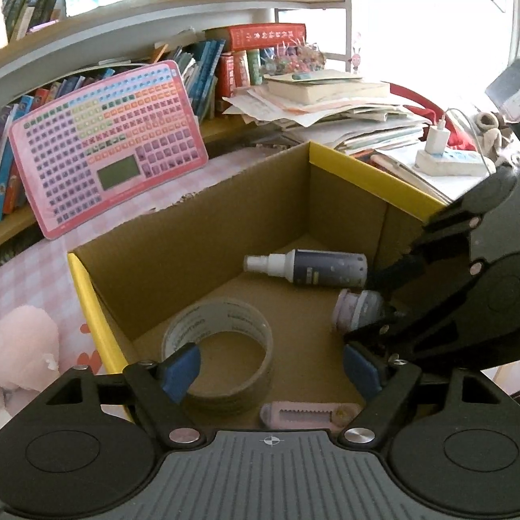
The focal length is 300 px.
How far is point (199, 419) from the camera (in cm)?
19.7
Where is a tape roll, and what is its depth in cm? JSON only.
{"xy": [217, 354], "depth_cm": 24.2}
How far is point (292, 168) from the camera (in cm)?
27.9
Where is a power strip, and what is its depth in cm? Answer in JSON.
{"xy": [448, 160], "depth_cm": 42.7}
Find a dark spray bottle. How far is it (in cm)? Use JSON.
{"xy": [311, 265], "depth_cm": 27.6}
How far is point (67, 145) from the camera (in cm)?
35.6
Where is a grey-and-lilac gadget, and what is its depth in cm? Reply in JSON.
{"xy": [358, 309], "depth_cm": 20.9}
